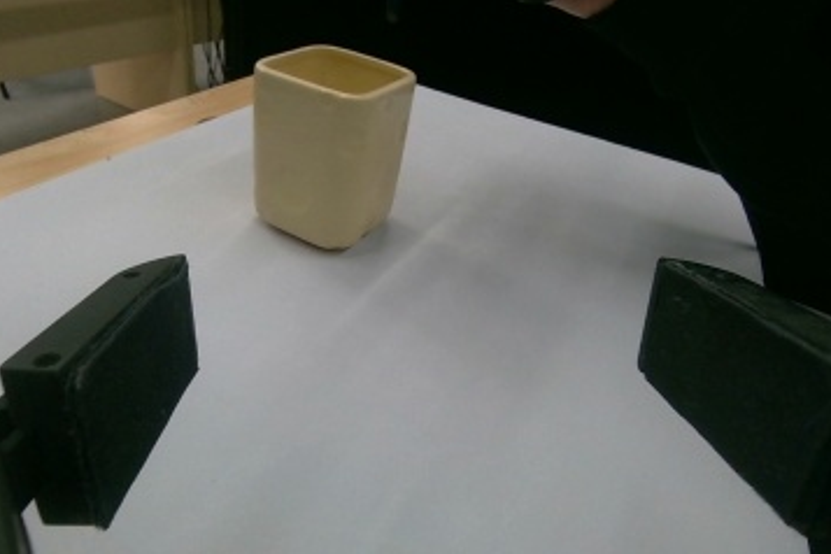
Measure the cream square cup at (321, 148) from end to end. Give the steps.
Physical size ≈ 13.8 cm
Endpoints: (305, 241), (340, 46)
Size in pixels = √((340 − 305)² + (241 − 46)²) = 198 px
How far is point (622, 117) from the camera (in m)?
0.879
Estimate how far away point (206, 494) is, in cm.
20.9
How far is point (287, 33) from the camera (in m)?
1.385
